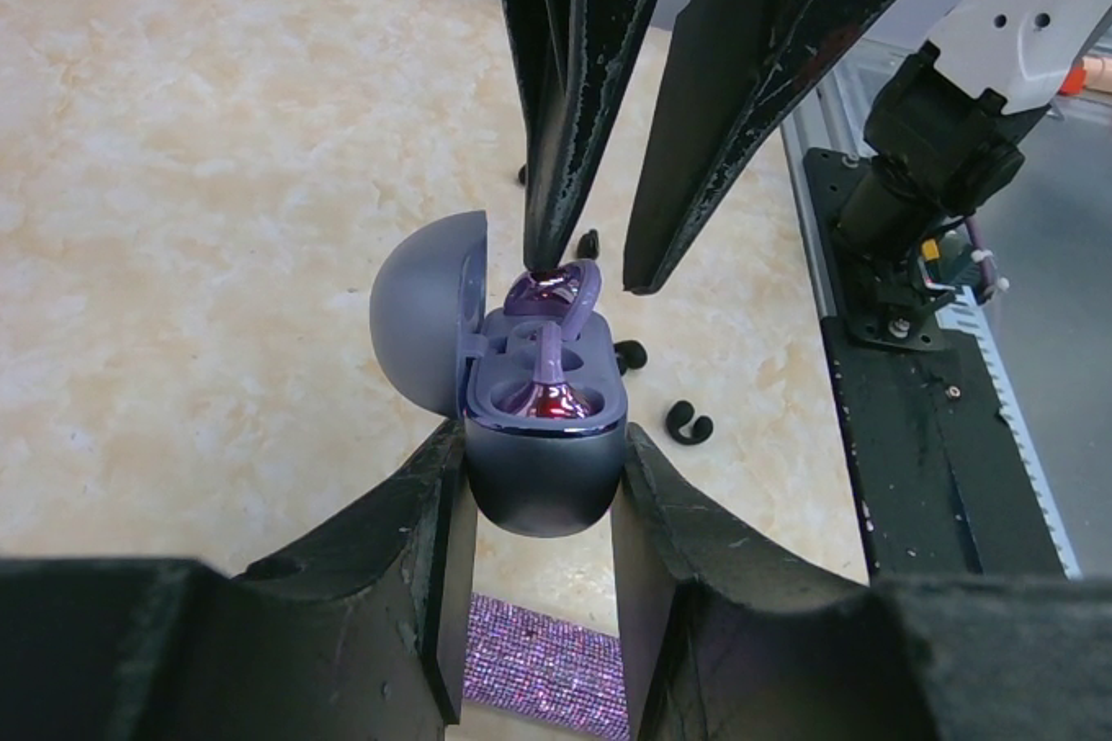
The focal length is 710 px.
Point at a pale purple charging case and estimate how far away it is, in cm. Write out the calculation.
Position in the image: (455, 349)
Edge pixels: (414, 232), (607, 506)
Size in pixels = √((607 - 414)² + (506 - 232)²) = 335 px
True size ≈ 5.7 cm
Distance from the camera = focal length · true size / size in pixels = 710 · 5.7 / 335 = 12.1 cm
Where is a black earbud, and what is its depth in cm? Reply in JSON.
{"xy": [681, 413], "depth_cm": 40.0}
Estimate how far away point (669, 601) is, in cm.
6.3
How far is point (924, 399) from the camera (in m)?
0.449
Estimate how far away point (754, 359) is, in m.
0.448
